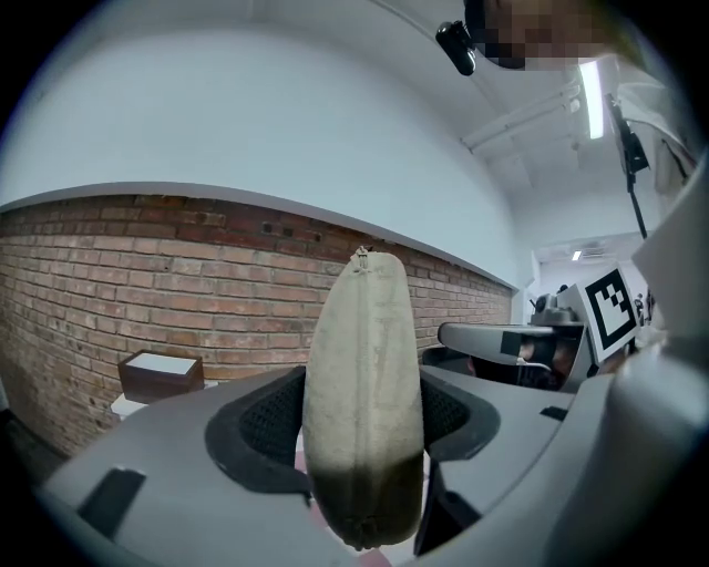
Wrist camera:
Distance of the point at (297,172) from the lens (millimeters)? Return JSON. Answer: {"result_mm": 467}
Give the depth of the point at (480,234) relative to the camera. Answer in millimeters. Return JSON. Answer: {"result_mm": 1093}
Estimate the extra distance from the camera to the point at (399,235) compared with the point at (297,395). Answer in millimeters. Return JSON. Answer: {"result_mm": 594}
